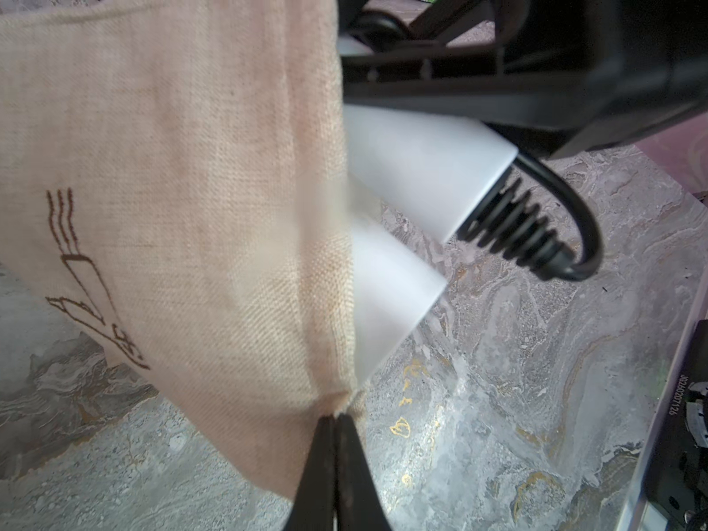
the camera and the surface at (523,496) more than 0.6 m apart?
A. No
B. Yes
A
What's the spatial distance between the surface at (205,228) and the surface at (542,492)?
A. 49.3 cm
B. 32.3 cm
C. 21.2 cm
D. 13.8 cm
B
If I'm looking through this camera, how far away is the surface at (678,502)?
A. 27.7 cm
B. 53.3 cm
A
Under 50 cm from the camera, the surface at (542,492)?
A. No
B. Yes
B
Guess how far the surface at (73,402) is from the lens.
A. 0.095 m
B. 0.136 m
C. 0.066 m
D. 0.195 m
D
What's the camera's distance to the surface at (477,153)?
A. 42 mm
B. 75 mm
B
